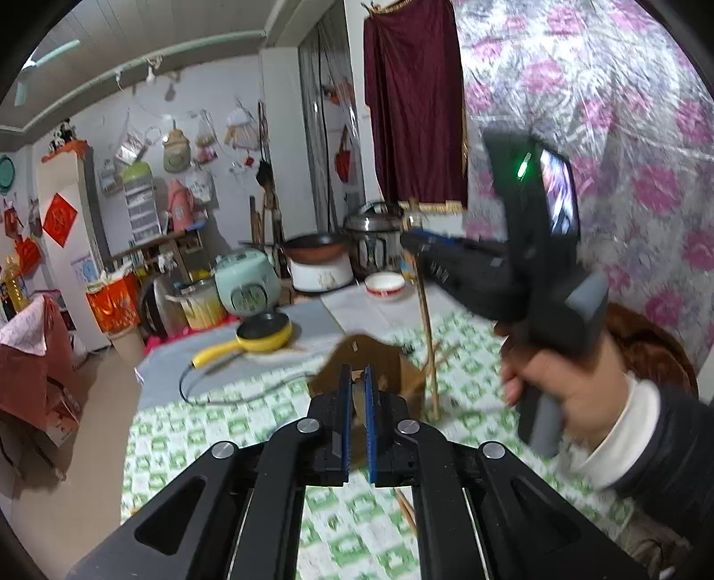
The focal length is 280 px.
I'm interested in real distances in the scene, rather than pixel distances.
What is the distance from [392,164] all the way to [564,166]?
105.0cm

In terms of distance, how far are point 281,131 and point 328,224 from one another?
90.6 centimetres

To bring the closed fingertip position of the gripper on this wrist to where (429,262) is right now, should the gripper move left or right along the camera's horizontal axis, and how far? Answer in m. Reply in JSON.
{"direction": "right", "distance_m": 0.047}

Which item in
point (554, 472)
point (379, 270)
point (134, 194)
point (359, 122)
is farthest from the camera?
point (134, 194)

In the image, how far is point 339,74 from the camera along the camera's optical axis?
130.8 cm

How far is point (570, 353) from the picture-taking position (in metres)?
0.120

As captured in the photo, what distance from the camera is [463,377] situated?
1.649ft

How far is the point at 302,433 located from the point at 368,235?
0.930 meters

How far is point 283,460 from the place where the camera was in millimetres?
65

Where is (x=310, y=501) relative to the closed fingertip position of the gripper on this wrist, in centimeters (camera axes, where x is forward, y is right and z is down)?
(18.1, -6.7, 24.5)

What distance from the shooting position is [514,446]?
1.126 ft

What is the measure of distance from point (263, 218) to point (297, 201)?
12.90 inches

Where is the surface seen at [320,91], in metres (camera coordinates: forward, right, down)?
(1.758, -0.318, -1.759)

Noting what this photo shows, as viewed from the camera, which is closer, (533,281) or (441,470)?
(441,470)

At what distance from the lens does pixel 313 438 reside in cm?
7.7

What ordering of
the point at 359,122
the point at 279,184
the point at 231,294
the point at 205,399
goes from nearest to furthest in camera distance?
the point at 205,399
the point at 231,294
the point at 359,122
the point at 279,184

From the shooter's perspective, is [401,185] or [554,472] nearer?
[554,472]

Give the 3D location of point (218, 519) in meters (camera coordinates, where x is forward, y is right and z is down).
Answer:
(0.044, -0.033, 0.051)

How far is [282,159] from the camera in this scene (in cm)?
194.4

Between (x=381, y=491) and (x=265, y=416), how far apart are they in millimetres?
256

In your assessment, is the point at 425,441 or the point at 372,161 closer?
the point at 425,441

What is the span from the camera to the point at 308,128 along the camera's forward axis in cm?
189.8

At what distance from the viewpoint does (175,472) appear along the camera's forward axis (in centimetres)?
33.2

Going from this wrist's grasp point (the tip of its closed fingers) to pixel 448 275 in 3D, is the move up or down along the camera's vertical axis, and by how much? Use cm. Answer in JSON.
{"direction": "up", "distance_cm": 5.1}

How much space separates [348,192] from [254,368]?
214.4 centimetres

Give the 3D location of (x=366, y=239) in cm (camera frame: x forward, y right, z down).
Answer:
(96.2, 2.9, -22.9)

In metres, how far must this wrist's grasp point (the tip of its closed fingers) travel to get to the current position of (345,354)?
0.218
